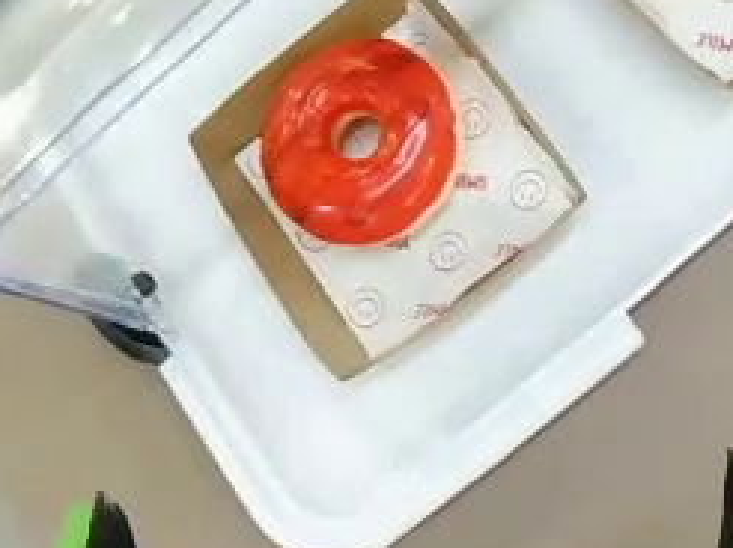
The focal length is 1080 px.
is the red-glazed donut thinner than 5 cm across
No.

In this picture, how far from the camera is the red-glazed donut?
The camera is separated from the red-glazed donut by 46.1 cm.

